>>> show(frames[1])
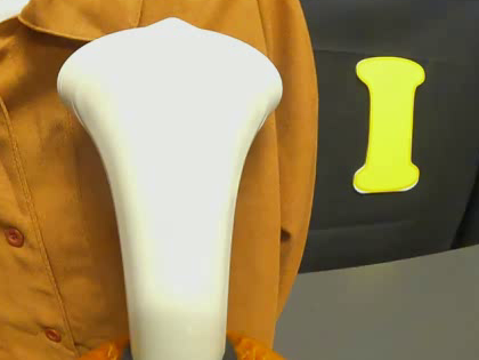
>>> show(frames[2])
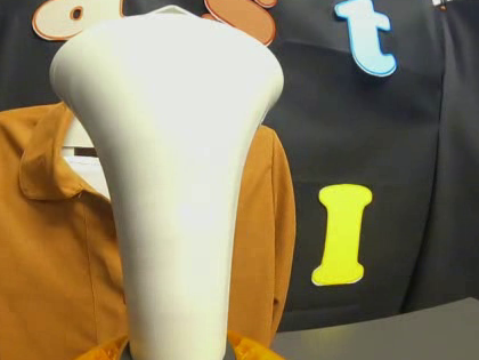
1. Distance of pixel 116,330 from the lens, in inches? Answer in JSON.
{"estimate_in": 15.7}
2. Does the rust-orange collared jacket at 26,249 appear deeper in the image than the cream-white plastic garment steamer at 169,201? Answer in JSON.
{"estimate": true}
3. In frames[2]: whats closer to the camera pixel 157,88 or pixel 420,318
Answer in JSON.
{"estimate": "pixel 157,88"}
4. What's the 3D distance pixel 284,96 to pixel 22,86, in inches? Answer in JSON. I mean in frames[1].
{"estimate_in": 6.4}
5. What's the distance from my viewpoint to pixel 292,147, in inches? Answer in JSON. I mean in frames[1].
{"estimate_in": 9.3}
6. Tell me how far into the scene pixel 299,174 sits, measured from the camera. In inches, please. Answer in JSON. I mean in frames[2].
{"estimate_in": 36.9}
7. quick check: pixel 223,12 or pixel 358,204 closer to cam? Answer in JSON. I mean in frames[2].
{"estimate": "pixel 223,12"}
